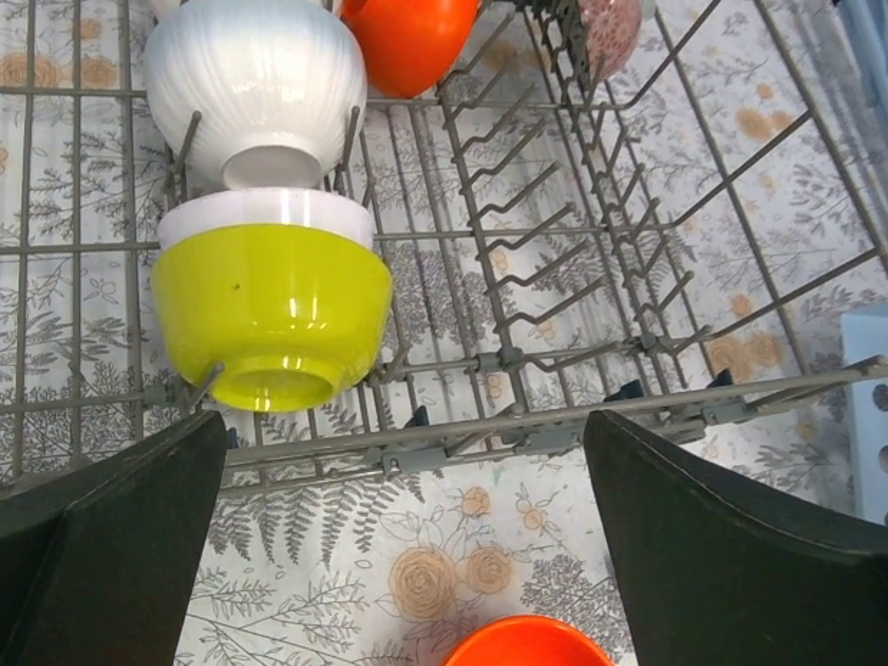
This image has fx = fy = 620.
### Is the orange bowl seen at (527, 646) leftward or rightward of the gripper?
right

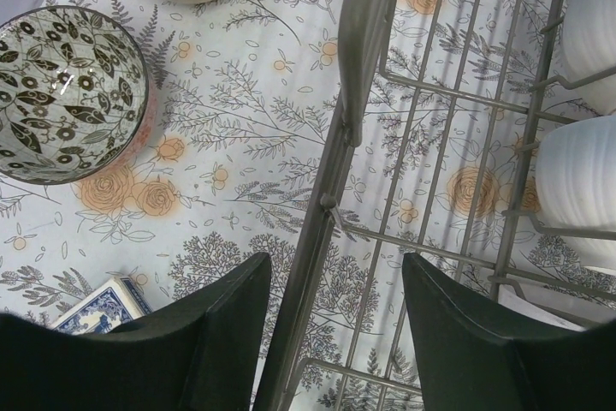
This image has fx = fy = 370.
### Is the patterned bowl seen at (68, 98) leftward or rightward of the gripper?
left

